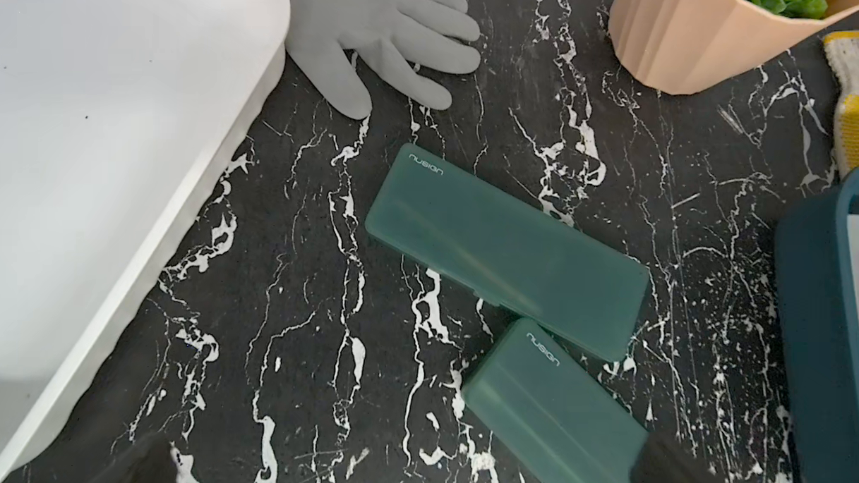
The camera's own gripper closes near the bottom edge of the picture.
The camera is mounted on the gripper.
I need to center on the grey glove seen at (369, 26). Shift left or right?
left
Along the tool's pointing axis, how far past the tip is the grey glove seen at (369, 26)? Report lengths in centimeters. No need to be exact.
31
